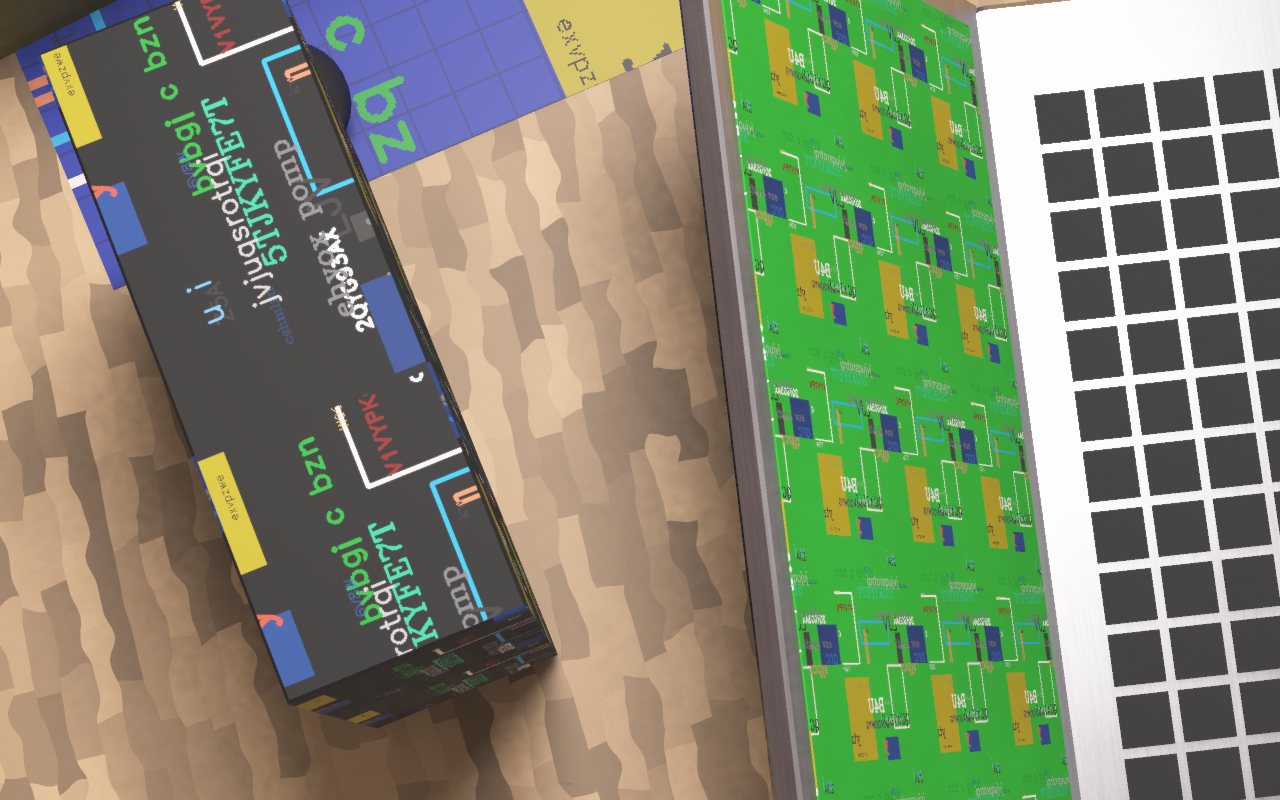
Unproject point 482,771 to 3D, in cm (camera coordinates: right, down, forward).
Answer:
(-4.9, 11.5, 84.4)

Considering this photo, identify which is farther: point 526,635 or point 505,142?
point 505,142

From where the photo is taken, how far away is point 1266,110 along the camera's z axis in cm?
86.0

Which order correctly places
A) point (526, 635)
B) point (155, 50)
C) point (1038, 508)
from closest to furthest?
1. point (155, 50)
2. point (526, 635)
3. point (1038, 508)

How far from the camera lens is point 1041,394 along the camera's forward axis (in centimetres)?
84.8

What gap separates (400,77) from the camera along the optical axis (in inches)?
34.47

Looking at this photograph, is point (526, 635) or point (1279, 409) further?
point (1279, 409)

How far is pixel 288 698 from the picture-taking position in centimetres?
63.6

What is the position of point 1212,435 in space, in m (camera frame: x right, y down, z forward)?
(0.177, 0.011, 0.846)

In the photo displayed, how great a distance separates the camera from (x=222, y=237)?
0.652 m

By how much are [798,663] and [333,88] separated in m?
0.272

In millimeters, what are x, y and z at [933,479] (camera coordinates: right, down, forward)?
(82, 22, 766)

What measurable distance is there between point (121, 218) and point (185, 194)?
0.016 meters

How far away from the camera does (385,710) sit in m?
0.783

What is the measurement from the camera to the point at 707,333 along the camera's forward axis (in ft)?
2.833

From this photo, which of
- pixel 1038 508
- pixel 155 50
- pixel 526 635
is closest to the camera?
pixel 155 50

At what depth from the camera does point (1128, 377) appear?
84.9cm

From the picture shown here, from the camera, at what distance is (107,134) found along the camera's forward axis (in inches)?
25.82

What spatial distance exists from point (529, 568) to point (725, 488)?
6.6 centimetres

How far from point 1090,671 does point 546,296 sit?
0.206 meters

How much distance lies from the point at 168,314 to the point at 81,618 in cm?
22.9

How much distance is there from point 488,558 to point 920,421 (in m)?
0.171
